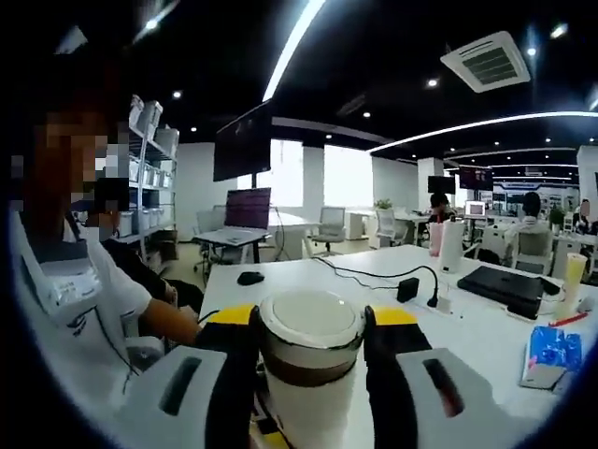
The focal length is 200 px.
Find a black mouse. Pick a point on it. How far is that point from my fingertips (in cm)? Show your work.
Where the fingertips would meet: pixel (325, 298), depth: about 12.8 cm
Black mouse: pixel (248, 278), depth: about 64.2 cm
Ahead = object depth - fingertip depth = 64.2 - 12.8 = 51.4 cm
Right of the fingertips: about -22.4 cm
Down from the fingertips: about 15.3 cm
Straight-line distance = sqrt(ahead^2 + right^2 + down^2) = sqrt(51.4^2 + (-22.4)^2 + 15.3^2) = 58.1 cm
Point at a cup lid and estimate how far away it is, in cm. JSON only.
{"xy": [310, 318], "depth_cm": 9.1}
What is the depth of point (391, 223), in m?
3.28
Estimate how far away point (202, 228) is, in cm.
219.8
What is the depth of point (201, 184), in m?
4.15
